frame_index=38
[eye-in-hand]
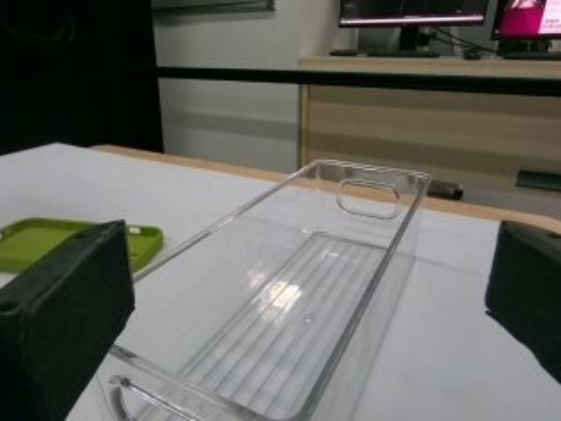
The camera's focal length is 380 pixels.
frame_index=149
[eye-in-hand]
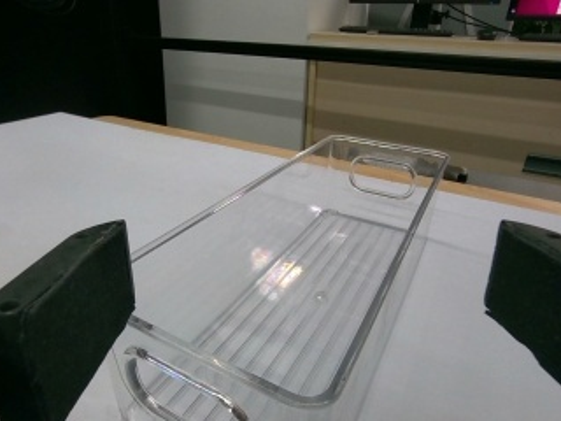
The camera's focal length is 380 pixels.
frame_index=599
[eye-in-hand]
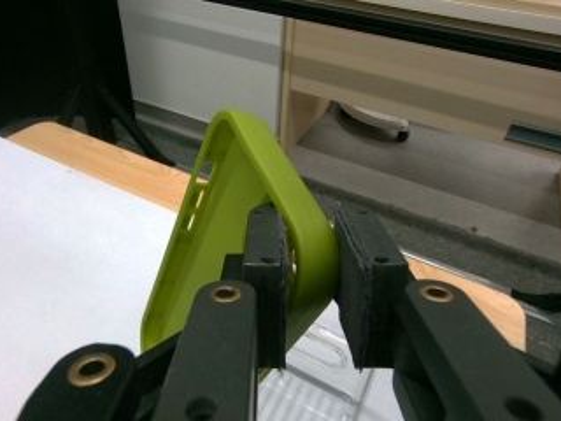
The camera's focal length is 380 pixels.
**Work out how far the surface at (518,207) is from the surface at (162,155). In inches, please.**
Approximately 58.5 inches.

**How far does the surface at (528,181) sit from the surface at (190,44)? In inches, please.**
Approximately 61.9 inches.

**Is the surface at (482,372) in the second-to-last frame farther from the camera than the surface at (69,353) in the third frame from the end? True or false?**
True.

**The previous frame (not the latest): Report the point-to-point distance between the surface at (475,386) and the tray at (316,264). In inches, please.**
Approximately 4.9 inches.

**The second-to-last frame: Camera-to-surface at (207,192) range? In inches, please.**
Approximately 15.5 inches.

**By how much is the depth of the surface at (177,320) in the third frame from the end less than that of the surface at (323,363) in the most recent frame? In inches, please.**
5.4 inches.

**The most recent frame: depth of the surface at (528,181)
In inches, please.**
Approximately 66.5 inches.

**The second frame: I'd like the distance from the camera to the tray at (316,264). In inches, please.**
Approximately 11.1 inches.

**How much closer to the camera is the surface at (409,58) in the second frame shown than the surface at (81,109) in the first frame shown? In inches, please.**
18.8 inches.

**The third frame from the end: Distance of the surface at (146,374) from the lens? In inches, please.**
Approximately 4.7 inches.

